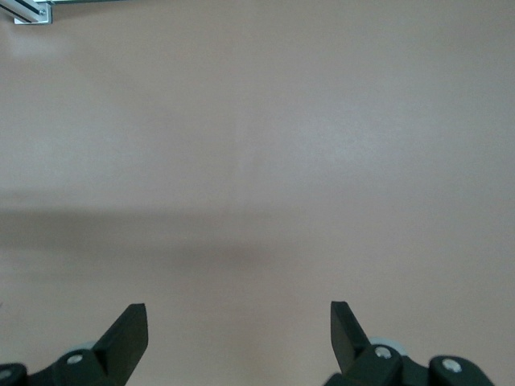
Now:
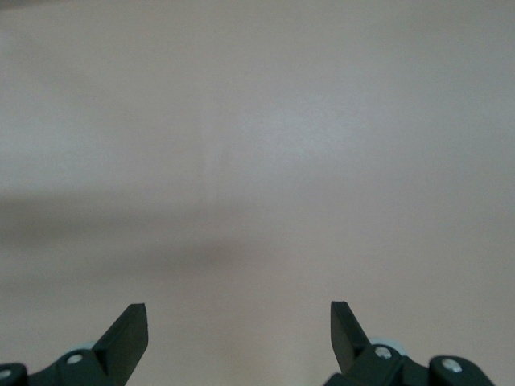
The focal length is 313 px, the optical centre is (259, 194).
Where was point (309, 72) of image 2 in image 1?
[346, 82]
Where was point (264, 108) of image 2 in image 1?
[298, 115]
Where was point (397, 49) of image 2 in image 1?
[441, 60]
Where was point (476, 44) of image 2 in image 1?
out of view
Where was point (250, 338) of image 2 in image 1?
[268, 342]
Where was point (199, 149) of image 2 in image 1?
[232, 152]
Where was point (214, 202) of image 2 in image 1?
[243, 204]
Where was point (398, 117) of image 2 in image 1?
[437, 131]
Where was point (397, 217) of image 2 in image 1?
[429, 234]
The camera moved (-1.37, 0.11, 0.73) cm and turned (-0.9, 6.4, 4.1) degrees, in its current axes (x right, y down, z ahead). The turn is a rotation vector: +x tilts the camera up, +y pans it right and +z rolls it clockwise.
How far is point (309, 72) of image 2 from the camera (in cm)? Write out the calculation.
Match in image 1: (346, 82)
Lens distortion: small
With the camera's turn undone = (346, 82) rotated by (0.9, -6.4, -4.1) degrees = (302, 74)
Parallax in x = 302 - 309 = -7 px, too small to triangulate
Estimated depth: about 61.8 cm
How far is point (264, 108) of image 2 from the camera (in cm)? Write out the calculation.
Match in image 1: (298, 115)
Lens distortion: small
With the camera's turn undone = (298, 115) rotated by (0.9, -6.4, -4.1) degrees = (257, 109)
Parallax in x = 257 - 264 = -7 px, too small to triangulate
Estimated depth: about 62.7 cm
